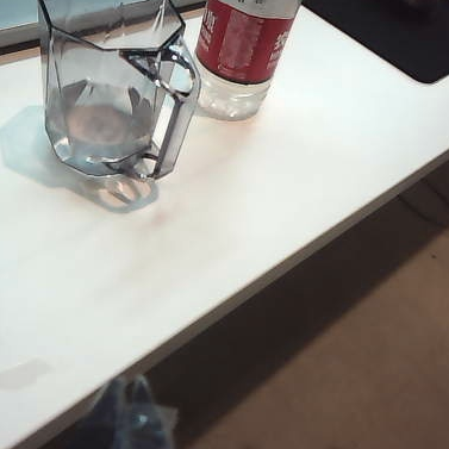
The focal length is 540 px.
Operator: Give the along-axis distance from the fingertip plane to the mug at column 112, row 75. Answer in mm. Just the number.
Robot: 211
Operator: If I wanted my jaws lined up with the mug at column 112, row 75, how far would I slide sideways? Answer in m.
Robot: left: 0.029
